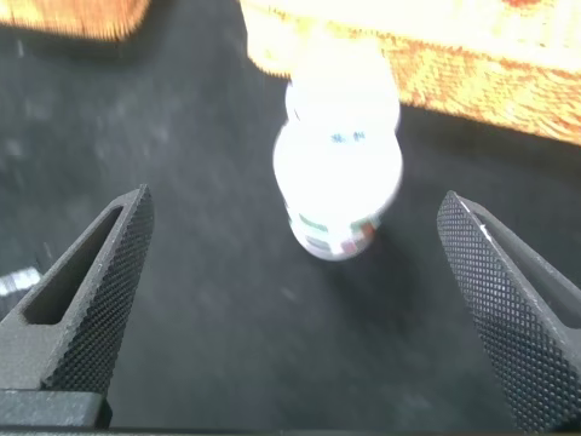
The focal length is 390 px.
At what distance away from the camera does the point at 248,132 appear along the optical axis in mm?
271

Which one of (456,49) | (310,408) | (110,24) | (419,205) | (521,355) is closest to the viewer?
(521,355)

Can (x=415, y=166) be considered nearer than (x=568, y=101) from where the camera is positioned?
No

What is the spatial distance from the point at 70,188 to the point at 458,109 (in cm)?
26.9

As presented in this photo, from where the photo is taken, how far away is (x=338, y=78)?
0.115 meters

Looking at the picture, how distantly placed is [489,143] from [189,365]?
0.763ft

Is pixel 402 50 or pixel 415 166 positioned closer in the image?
pixel 402 50

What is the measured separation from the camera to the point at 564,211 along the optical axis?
240 millimetres

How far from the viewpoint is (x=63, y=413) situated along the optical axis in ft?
0.198

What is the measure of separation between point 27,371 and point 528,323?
0.099 metres

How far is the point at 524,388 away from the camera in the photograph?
0.087 meters

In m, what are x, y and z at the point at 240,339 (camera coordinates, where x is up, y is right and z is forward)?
(-0.075, -0.031, 0.240)

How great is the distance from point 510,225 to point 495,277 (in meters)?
0.164

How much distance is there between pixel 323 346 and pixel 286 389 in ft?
0.109

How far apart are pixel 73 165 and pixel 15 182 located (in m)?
0.047

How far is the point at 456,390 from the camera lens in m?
0.223

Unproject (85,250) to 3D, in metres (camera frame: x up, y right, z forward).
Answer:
(-0.008, -0.051, 0.095)

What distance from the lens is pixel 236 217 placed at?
258 millimetres

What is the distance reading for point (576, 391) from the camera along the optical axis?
0.237 ft

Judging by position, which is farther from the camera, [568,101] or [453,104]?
[453,104]

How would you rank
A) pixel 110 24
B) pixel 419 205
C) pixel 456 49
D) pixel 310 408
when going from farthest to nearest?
1. pixel 110 24
2. pixel 419 205
3. pixel 310 408
4. pixel 456 49

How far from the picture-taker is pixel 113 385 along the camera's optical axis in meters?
0.239

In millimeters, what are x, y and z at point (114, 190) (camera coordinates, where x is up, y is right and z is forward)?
(19, -124, 270)
